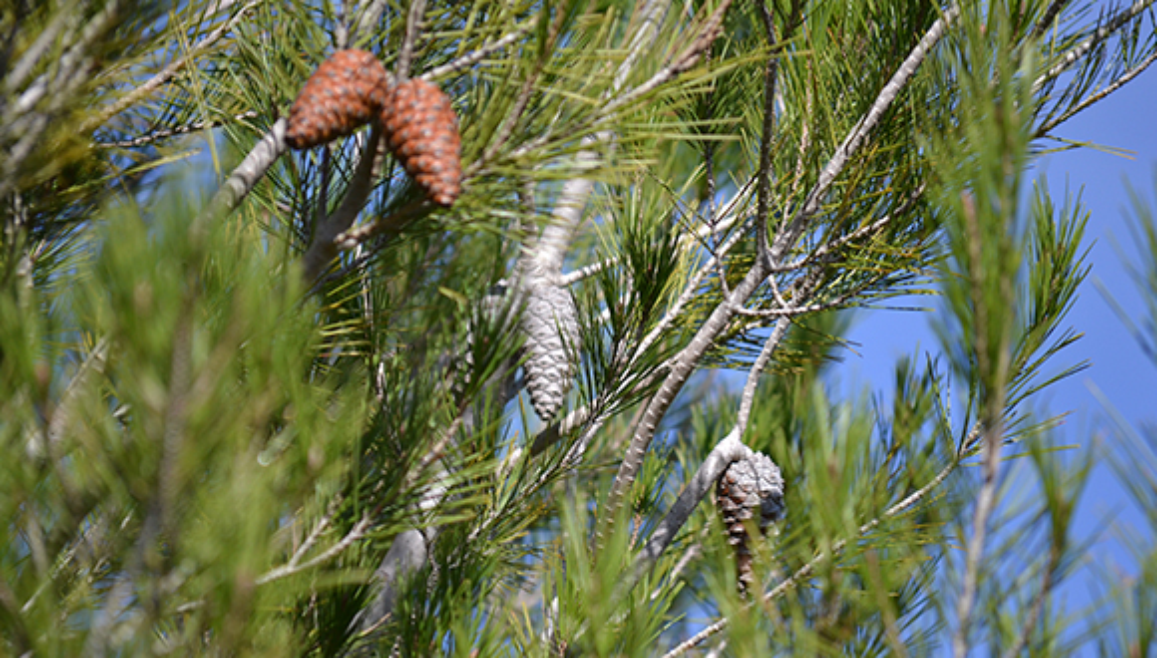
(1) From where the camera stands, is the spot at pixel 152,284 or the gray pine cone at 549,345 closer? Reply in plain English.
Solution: Of the spot at pixel 152,284 and the gray pine cone at 549,345, the shallower in depth is the spot at pixel 152,284.
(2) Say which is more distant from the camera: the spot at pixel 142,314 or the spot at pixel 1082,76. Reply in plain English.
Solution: For the spot at pixel 142,314 versus the spot at pixel 1082,76, the deeper object is the spot at pixel 1082,76.
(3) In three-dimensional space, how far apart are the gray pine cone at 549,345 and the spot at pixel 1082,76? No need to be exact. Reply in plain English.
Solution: The actual distance between the gray pine cone at 549,345 and the spot at pixel 1082,76 is close to 324 millimetres.
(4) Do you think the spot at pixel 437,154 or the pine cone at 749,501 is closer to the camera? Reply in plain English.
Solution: Comparing how far the spot at pixel 437,154 and the pine cone at 749,501 are from the camera, the nearer is the spot at pixel 437,154.
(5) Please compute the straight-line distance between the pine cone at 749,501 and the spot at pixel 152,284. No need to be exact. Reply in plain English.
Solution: The straight-line distance between the pine cone at 749,501 and the spot at pixel 152,284 is 352 millimetres.
